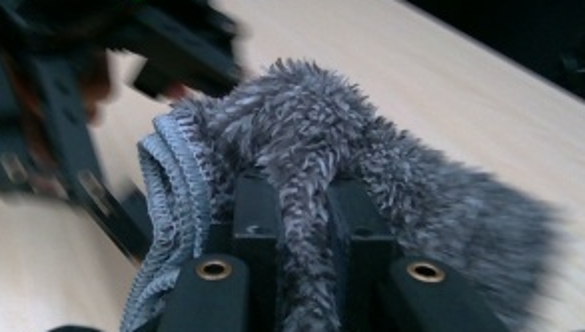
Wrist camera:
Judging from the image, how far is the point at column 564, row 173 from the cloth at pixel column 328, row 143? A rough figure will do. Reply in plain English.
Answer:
Straight line: 37 centimeters.
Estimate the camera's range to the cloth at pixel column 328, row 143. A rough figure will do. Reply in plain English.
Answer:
Depth: 9 centimeters.
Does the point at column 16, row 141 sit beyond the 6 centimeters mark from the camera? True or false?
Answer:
true
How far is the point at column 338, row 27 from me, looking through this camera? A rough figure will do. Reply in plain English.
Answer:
It's roughly 56 centimeters from the lens.
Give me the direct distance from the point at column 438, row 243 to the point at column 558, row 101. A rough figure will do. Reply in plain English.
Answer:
Straight line: 47 centimeters.
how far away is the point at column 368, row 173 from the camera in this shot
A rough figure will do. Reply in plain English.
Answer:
Roughly 10 centimeters.
